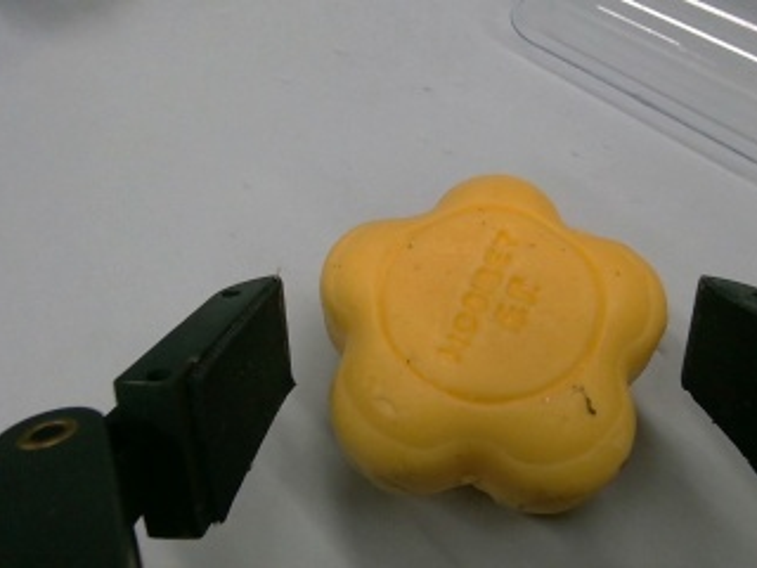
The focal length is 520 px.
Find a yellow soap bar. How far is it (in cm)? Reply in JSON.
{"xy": [495, 311], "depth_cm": 8.5}
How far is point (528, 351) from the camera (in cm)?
8.2
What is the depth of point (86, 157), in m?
0.155
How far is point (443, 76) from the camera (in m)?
0.171
